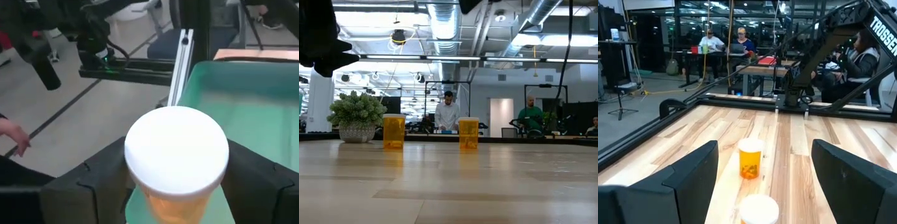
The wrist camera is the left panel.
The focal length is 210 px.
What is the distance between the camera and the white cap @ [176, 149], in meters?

0.086

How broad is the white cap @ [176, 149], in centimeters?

4.1

